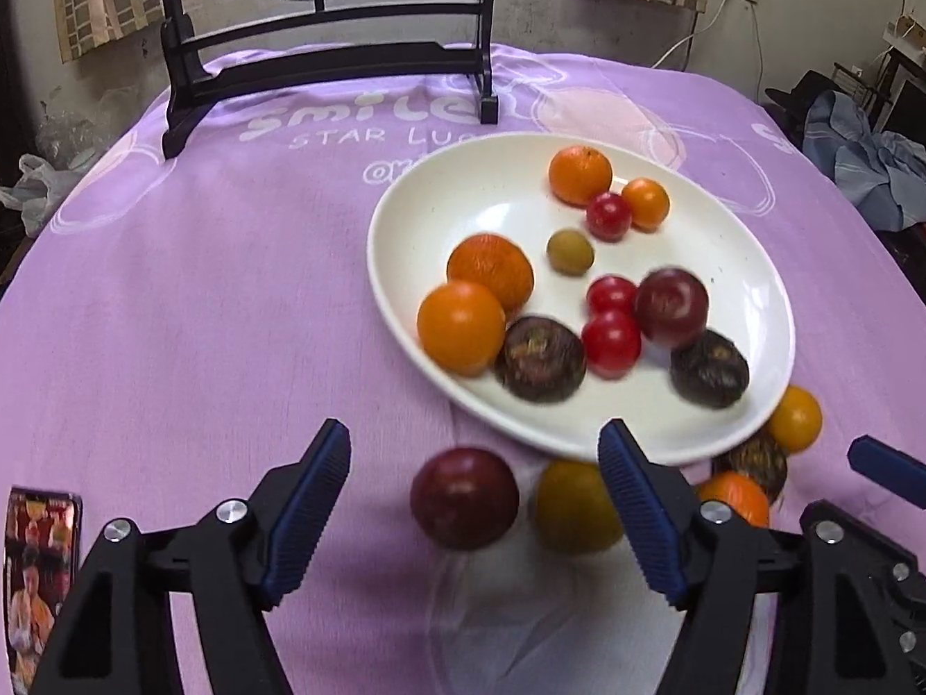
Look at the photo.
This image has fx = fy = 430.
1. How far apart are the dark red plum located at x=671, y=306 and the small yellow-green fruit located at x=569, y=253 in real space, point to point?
Close to 7.6 centimetres.
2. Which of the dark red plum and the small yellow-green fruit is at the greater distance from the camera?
The small yellow-green fruit is farther.
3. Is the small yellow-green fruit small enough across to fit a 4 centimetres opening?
Yes.
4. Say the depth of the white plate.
24.7 centimetres or so.
